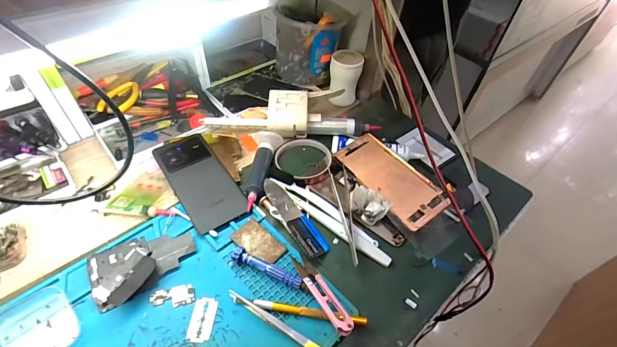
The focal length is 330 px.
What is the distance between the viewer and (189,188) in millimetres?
426

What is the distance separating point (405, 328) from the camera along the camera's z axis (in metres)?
0.338

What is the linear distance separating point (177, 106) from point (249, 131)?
0.124 metres

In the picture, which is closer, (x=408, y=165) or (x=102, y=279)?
(x=102, y=279)

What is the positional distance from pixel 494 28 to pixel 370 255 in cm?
91.7

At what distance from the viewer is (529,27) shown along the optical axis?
106.3 cm

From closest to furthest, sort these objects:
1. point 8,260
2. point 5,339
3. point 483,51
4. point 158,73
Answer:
1. point 5,339
2. point 8,260
3. point 158,73
4. point 483,51

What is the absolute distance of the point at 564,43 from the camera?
177.5cm

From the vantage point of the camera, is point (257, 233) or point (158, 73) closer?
point (257, 233)

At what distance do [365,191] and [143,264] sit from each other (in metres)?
0.275

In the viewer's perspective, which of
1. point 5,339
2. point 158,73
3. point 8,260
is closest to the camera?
point 5,339

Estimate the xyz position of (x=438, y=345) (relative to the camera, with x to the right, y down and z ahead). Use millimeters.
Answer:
(419, 557, 1054)

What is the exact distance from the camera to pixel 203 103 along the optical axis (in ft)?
1.806

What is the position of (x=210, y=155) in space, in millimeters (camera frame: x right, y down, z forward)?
(-140, -25, 464)

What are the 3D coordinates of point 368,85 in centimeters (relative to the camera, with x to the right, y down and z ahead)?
(10.6, -15.5, 57.6)

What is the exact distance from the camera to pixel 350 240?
0.386 metres

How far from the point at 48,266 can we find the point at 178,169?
6.97 inches

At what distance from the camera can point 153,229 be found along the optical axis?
1.276 feet

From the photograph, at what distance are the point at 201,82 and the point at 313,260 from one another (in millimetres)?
375

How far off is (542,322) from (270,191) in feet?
4.183

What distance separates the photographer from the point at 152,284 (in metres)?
0.348

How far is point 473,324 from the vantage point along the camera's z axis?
1067mm

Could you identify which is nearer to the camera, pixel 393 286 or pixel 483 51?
pixel 393 286
